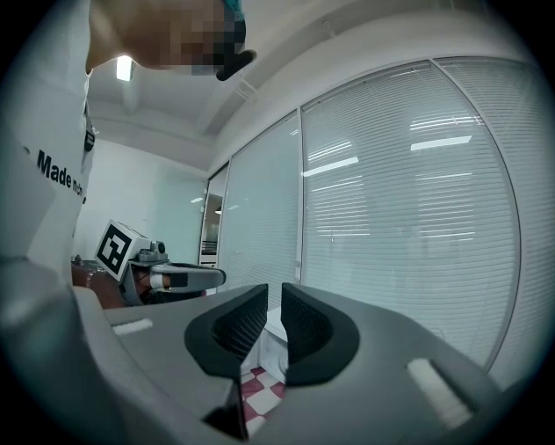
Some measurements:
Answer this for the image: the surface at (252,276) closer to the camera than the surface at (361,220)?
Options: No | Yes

No

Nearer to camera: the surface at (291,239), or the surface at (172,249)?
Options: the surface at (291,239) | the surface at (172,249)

the surface at (291,239)

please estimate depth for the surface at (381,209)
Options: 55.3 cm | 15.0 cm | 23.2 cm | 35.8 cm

55.3 cm

